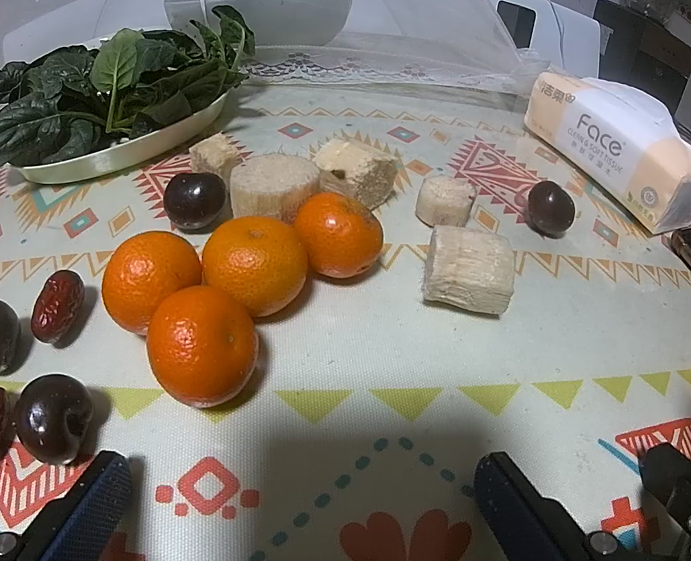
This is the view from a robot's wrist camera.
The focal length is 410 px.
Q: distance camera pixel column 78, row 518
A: Around 0.064 m.
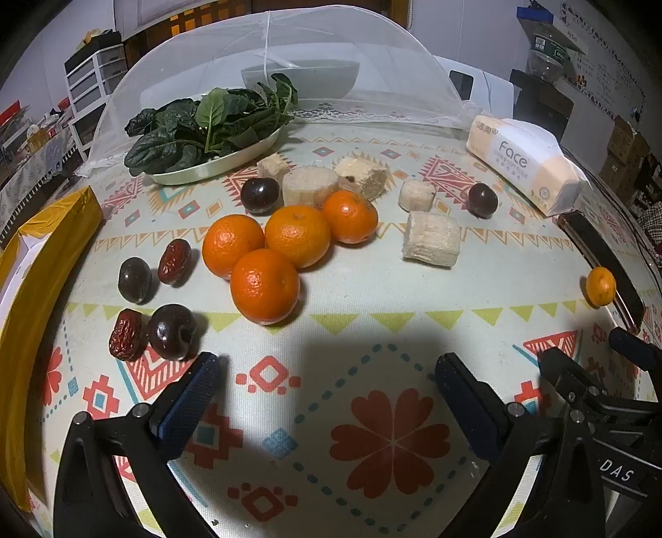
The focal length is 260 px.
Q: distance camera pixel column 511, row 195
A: Around 0.209 m.
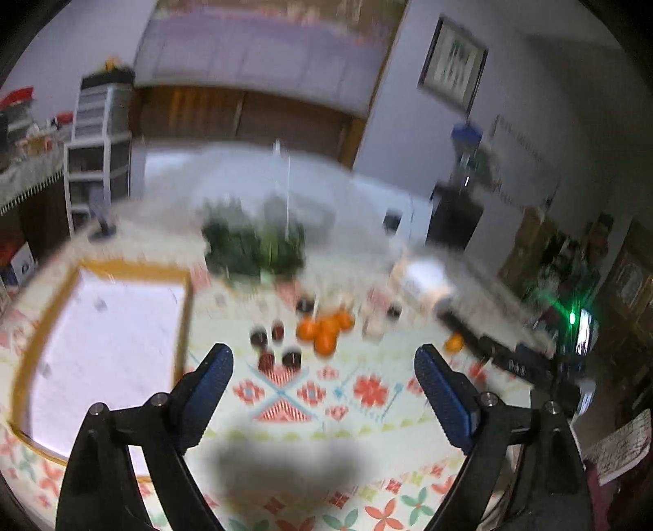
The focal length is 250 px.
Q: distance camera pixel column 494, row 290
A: Around 0.779 m.
